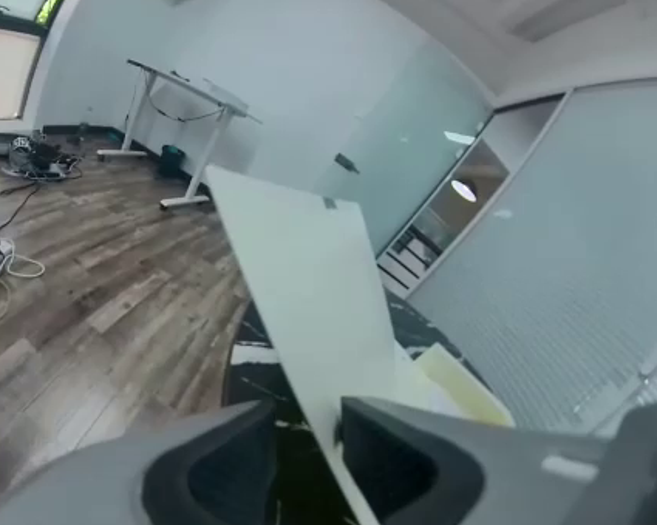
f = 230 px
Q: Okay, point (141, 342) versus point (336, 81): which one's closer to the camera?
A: Point (141, 342).
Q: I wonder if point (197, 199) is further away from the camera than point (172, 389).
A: Yes.
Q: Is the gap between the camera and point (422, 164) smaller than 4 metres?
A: Yes.
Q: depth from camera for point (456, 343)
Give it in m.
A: 0.92 metres.
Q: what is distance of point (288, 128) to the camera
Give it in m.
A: 1.88 metres.
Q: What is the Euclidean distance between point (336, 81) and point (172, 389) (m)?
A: 2.34 metres.
